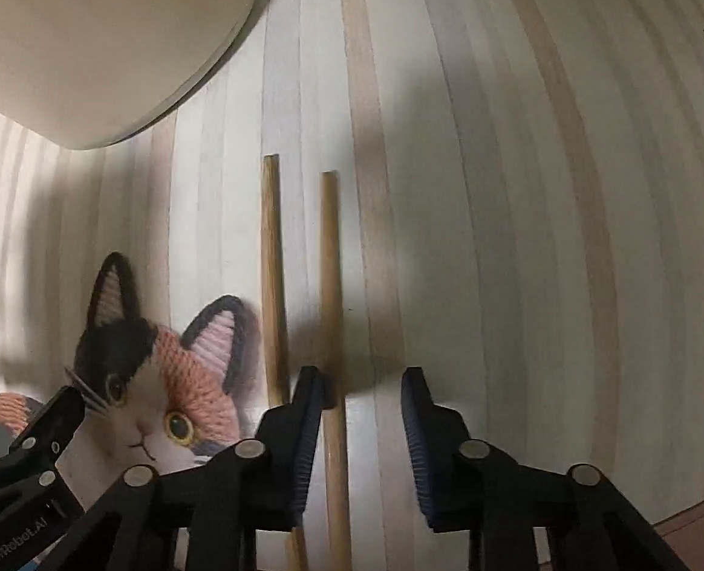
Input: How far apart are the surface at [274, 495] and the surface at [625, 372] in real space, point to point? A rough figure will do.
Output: 14 cm
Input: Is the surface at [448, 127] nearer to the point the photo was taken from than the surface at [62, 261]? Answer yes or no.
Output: yes
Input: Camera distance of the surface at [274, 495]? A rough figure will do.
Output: 7 cm
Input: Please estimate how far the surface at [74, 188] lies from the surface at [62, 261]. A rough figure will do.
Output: 4 cm
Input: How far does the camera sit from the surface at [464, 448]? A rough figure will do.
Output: 8 cm
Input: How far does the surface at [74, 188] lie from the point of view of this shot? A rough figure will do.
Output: 17 cm
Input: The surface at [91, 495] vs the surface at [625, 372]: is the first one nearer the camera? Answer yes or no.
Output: no
